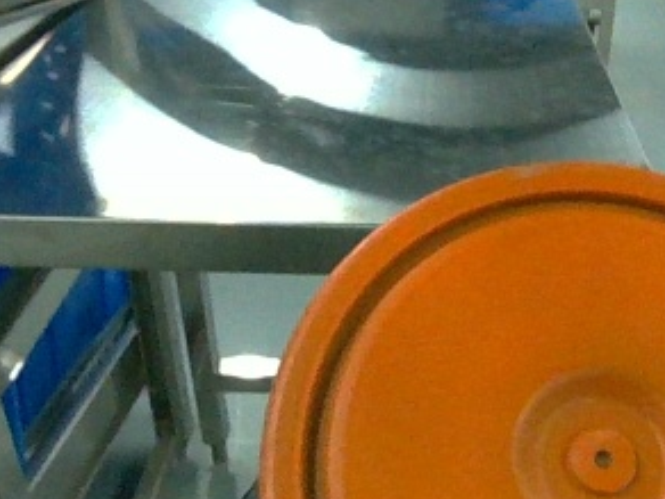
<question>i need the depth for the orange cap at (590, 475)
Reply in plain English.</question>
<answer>The estimated depth of the orange cap at (590, 475) from the camera is 64mm.</answer>
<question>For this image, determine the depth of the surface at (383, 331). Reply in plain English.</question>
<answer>The range from the camera to the surface at (383, 331) is 66mm.</answer>
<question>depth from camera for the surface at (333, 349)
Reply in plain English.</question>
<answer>The surface at (333, 349) sits 66mm from the camera.</answer>
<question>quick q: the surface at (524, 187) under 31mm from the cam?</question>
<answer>no</answer>
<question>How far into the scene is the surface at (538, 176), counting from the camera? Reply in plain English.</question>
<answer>The camera sees the surface at (538, 176) at a depth of 66mm.</answer>
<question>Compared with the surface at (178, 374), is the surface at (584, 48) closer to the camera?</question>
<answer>yes</answer>
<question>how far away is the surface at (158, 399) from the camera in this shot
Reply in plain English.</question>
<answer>The camera is separated from the surface at (158, 399) by 1428mm.</answer>
